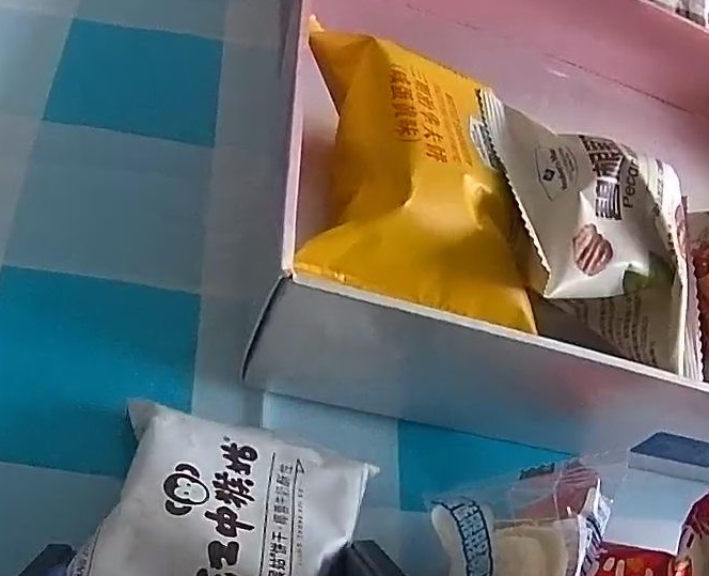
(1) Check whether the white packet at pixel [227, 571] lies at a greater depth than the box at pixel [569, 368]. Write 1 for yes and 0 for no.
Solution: 0
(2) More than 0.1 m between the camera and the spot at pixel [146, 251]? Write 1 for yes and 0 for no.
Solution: 1
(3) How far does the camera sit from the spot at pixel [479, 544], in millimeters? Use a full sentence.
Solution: Along the camera's viewing axis, the spot at pixel [479, 544] is 159 mm out.
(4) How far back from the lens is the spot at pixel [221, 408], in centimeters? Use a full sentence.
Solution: The spot at pixel [221, 408] lies at roughly 19.8 cm from the camera.
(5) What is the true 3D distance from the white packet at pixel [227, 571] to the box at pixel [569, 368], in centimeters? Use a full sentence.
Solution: The straight-line distance between the white packet at pixel [227, 571] and the box at pixel [569, 368] is 9.5 cm.
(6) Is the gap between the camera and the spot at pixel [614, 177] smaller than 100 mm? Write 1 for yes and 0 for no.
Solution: 0
